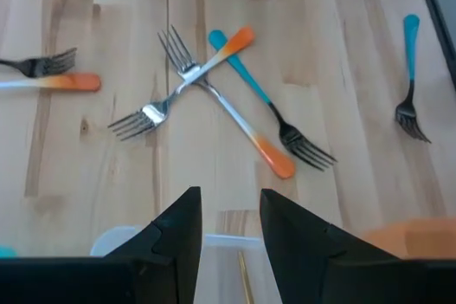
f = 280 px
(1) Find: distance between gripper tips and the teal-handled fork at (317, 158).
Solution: 22.0 centimetres
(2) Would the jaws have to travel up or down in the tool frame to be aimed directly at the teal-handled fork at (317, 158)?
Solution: down
